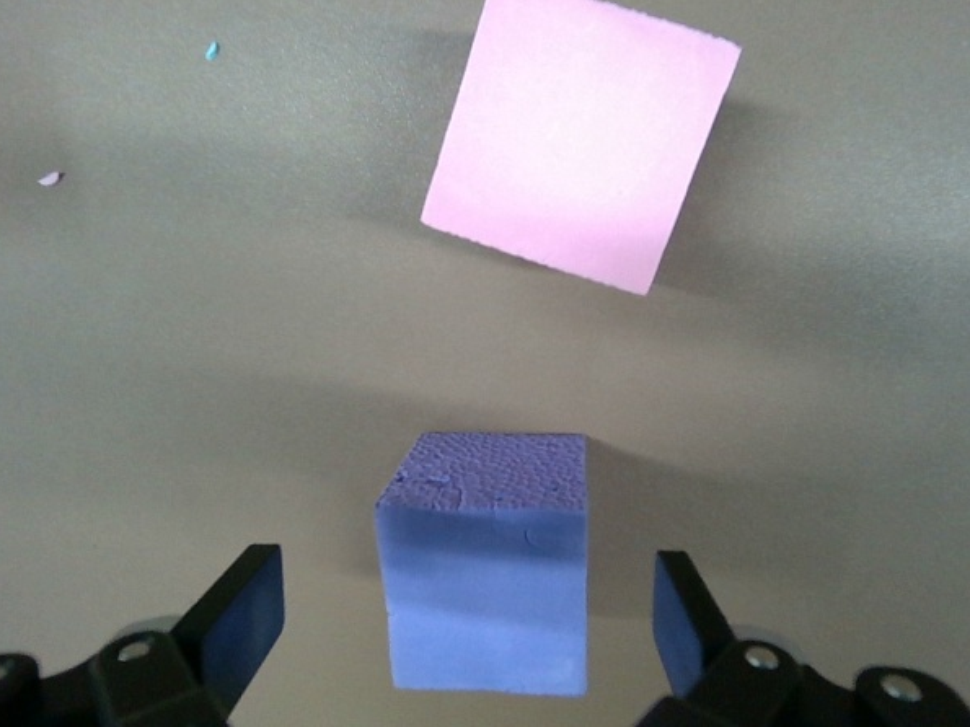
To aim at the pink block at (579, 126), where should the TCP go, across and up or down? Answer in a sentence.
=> To aim the arm at the pink block at (579, 126), jog it 1.1 in to the right and 4.5 in up.
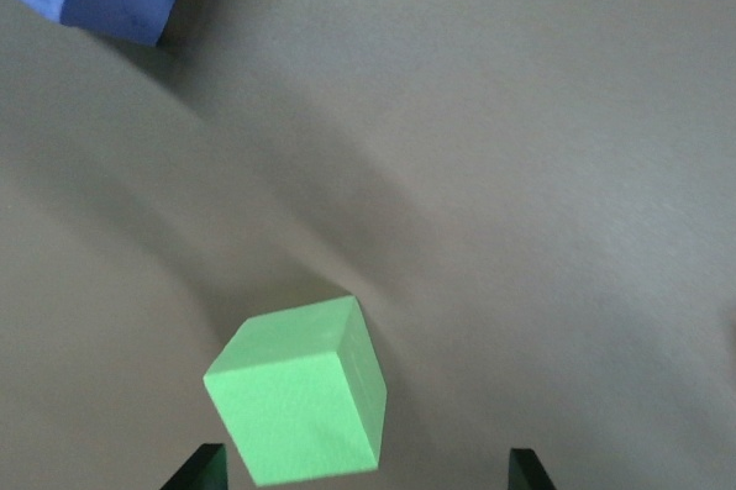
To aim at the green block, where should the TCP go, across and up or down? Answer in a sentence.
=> To aim the arm at the green block, jog it 1.1 in to the left and 0.8 in up.
